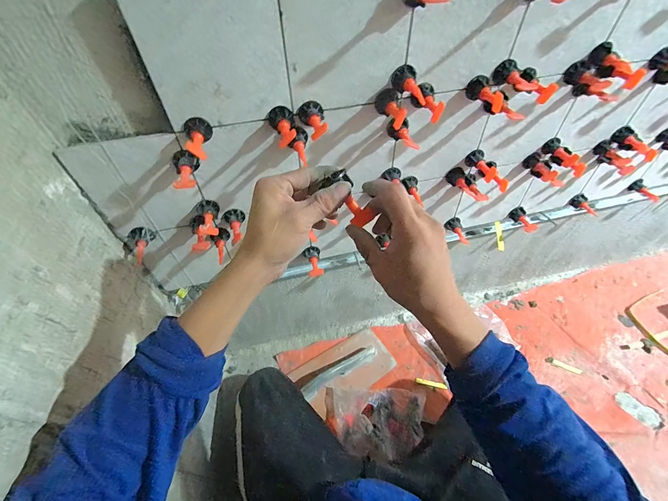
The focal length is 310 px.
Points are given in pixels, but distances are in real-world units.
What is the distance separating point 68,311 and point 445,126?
0.549 m

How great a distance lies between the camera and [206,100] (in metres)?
0.371

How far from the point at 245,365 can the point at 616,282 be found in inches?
46.31

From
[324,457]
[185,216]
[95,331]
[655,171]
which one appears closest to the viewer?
[95,331]

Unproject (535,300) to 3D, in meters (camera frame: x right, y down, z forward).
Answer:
(0.621, 0.154, 0.967)

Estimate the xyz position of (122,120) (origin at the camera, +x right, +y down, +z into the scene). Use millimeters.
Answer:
(-257, -159, 382)

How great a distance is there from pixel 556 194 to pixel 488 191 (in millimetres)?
186

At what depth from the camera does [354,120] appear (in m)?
0.437

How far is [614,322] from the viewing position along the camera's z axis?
922 mm

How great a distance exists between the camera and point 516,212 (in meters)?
0.674

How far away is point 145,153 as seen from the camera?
1.307ft

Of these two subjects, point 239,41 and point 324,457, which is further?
point 324,457

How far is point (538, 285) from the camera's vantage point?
3.343 feet

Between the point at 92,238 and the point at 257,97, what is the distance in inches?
11.16

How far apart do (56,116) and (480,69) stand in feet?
1.739

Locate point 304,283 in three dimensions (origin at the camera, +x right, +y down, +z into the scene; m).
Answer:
(-0.069, 0.078, 0.734)

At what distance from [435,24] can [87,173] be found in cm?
46.5

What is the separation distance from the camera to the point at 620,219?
33.65 inches

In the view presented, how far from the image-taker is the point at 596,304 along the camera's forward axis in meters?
0.961

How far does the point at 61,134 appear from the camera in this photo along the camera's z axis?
37.6 cm

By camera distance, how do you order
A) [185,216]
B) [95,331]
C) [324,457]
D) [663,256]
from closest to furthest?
[95,331]
[185,216]
[324,457]
[663,256]

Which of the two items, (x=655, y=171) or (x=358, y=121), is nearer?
(x=358, y=121)
